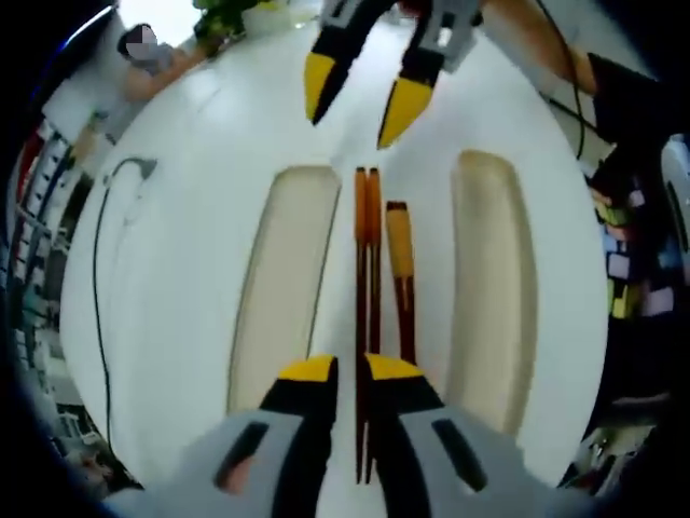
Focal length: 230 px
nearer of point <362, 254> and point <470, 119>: point <362, 254>
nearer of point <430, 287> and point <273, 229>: point <430, 287>
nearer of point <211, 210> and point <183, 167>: point <211, 210>
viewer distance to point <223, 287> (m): 0.154
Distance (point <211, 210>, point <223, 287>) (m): 0.078
